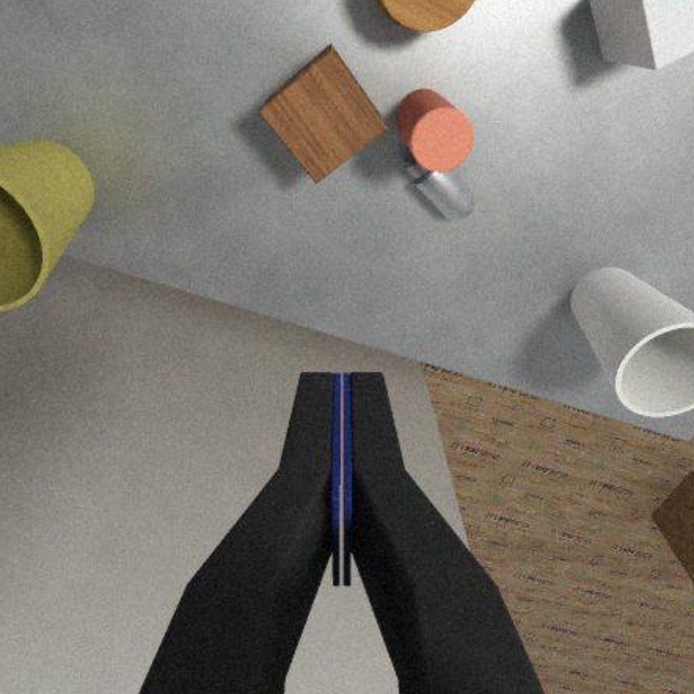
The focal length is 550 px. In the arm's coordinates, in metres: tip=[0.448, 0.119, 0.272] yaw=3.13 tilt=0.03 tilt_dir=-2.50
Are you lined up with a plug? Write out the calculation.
Plug: at (443, 190)
Spot straight below the gripper: (333, 169)
Gap right in the picture ~ 0.067 m
Gap up in the picture ~ -0.020 m
Picture right, in the arm's axes = (cos(yaw), sin(yaw)) = (cos(3.13), sin(3.13)) = (-1.000, 0.012)
Picture up, in the arm's axes = (-sin(yaw), cos(yaw)) = (-0.012, -1.000)
Move = gap right * picture right + gap up * picture up = 0.067 * (-1.000, 0.012) + (-0.020) * (-0.012, -1.000) = (-0.067, 0.021) m
Goal = tip + move = (0.448, 0.119) + (-0.067, 0.021) = (0.381, 0.140) m
Distance to move = sqrt((-0.067)**2 + 0.021**2) = 0.070 m
Lined up (within 0.02 m)? 0.070 >= 0.02, so no
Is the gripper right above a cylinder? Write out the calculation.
Cylinder: at (434, 131)
Spot straight below the gripper: (333, 169)
Gap right in the picture ~ 0.050 m
Gap up in the picture ~ 0.025 m
Picture right, in the arm's axes = (cos(yaw), sin(yaw)) = (cos(3.13), sin(3.13)) = (-1.000, 0.012)
Picture up, in the arm's axes = (-sin(yaw), cos(yaw)) = (-0.012, -1.000)
Move = gap right * picture right + gap up * picture up = 0.050 * (-1.000, 0.012) + 0.025 * (-0.012, -1.000) = (-0.050, -0.024) m
Goal = tip + move = (0.448, 0.119) + (-0.050, -0.024) = (0.398, 0.095) m
Distance to move = sqrt((-0.050)**2 + (-0.024)**2) = 0.055 m
Lined up (within 0.02 m)? 0.055 >= 0.02, so no
